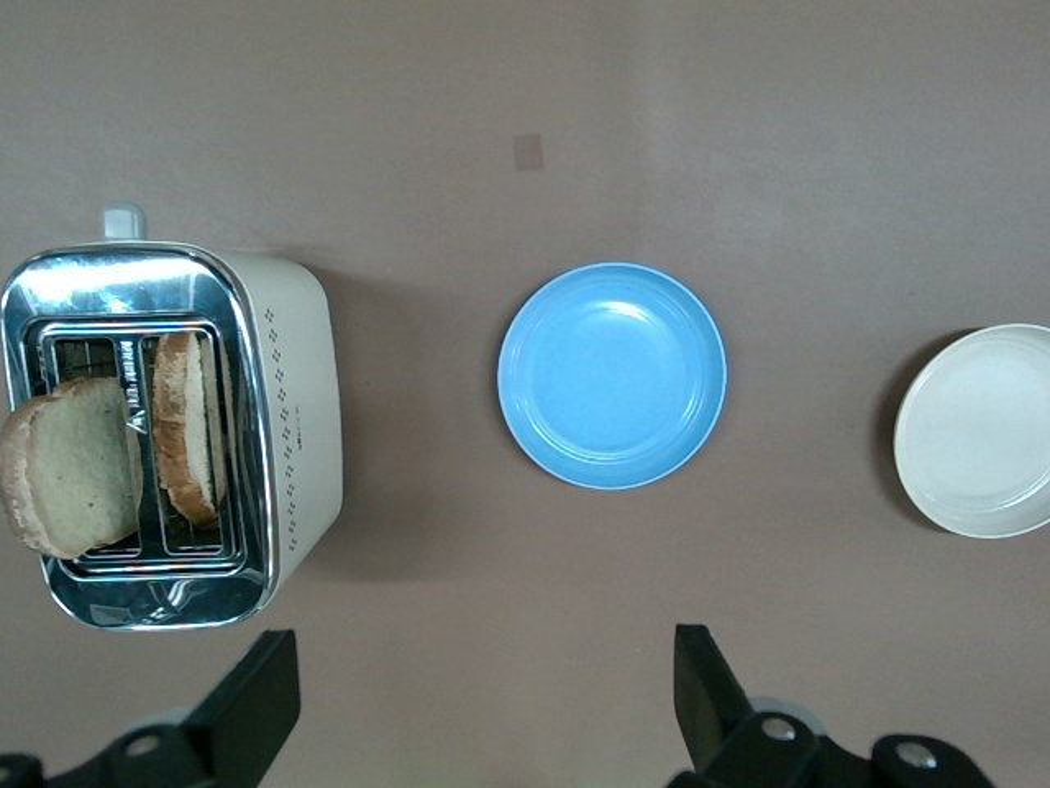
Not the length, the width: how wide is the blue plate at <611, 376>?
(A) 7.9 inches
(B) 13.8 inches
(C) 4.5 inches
(A)
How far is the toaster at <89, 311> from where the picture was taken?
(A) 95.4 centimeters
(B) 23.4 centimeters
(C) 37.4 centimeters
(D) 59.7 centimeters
(C)
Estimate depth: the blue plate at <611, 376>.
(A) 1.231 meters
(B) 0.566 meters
(B)
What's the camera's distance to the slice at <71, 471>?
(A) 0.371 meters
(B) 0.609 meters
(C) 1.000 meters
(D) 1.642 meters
(A)
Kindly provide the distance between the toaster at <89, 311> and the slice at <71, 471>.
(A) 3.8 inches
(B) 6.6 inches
(A)
